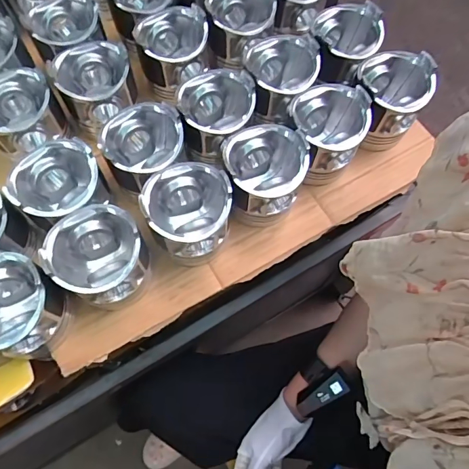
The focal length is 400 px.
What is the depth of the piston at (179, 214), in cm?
40.4
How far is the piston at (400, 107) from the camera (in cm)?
46.1
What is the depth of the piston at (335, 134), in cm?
44.3
